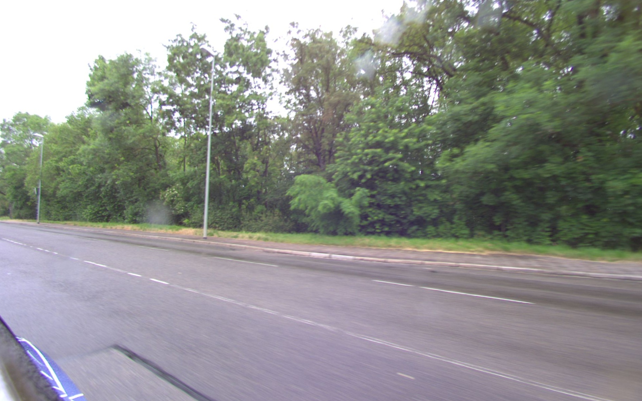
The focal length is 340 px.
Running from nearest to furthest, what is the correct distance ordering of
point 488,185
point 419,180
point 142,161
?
point 488,185, point 419,180, point 142,161

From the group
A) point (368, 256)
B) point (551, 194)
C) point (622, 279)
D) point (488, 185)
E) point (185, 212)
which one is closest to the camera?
point (622, 279)

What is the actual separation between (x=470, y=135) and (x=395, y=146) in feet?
11.0

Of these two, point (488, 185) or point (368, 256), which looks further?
point (488, 185)

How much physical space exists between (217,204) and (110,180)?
11.1 m

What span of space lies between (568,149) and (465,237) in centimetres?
535

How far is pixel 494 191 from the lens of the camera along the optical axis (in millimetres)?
14398

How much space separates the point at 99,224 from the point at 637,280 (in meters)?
37.4

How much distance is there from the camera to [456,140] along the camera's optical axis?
15447 millimetres

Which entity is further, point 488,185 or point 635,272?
point 488,185

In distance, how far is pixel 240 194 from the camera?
2280cm

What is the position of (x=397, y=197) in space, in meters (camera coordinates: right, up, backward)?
(3.54, 0.12, -15.68)

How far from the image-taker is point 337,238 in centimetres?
1595

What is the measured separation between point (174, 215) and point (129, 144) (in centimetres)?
874

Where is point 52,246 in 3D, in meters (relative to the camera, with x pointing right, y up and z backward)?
(-10.68, -1.79, -13.20)

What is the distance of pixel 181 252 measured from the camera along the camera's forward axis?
40.3 feet

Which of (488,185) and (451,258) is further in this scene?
(488,185)

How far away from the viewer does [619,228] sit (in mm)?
12228

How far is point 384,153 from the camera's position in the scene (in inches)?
624

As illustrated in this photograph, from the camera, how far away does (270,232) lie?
2094cm

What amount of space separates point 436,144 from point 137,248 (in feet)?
45.1

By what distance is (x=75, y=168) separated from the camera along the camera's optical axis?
112 feet

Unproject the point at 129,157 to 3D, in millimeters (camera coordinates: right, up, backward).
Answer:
(-16685, 3606, -28942)
